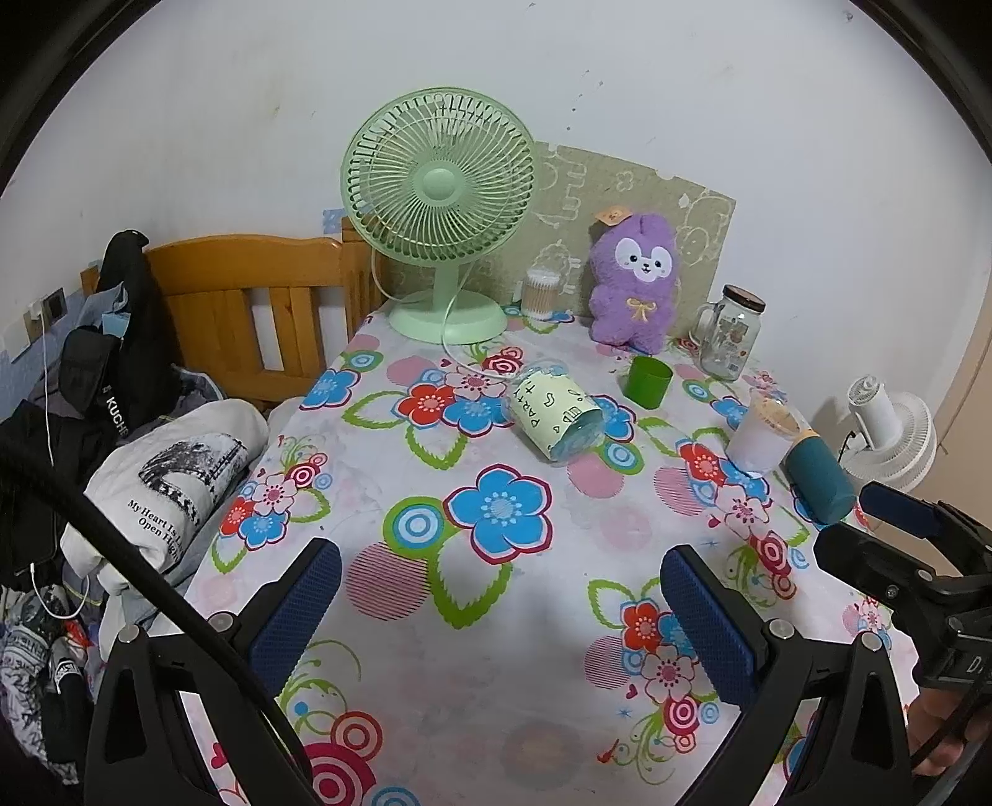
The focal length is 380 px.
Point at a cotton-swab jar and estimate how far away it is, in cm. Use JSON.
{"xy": [540, 292], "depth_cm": 56.6}
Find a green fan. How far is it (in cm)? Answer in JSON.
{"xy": [436, 186], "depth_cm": 32.3}
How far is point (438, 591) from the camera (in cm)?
23.5
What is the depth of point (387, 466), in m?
0.32
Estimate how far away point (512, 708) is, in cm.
17.9
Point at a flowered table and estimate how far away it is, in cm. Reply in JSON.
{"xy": [527, 620], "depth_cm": 22.6}
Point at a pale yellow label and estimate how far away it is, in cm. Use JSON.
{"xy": [557, 413], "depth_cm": 30.7}
